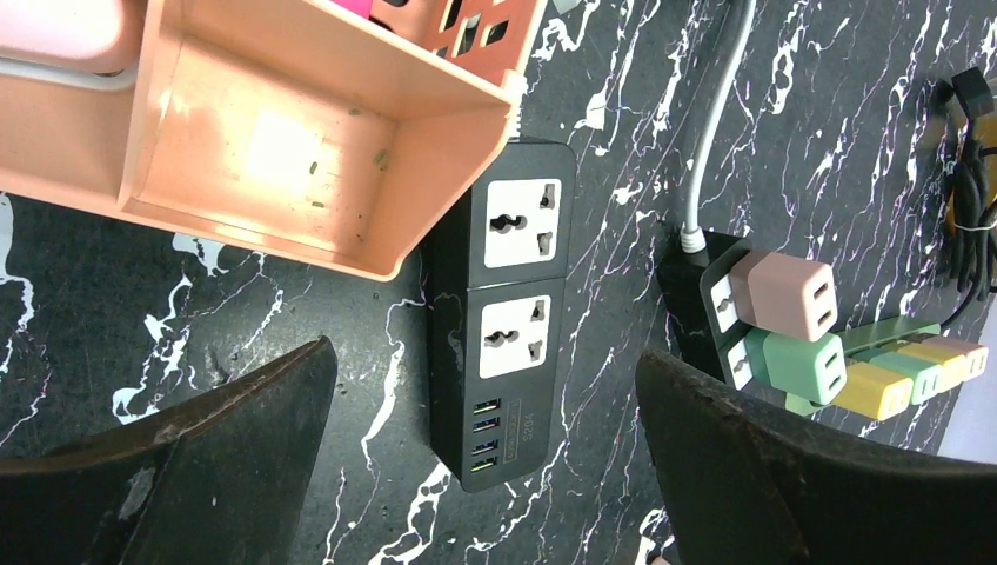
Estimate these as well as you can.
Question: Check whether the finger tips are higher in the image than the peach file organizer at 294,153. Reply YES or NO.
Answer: NO

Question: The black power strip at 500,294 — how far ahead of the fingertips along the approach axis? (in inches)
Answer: 1.9 inches

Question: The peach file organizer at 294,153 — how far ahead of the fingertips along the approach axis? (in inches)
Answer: 3.1 inches

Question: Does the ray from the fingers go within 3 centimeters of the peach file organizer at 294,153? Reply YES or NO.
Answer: NO

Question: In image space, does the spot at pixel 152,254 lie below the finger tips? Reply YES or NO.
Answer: NO

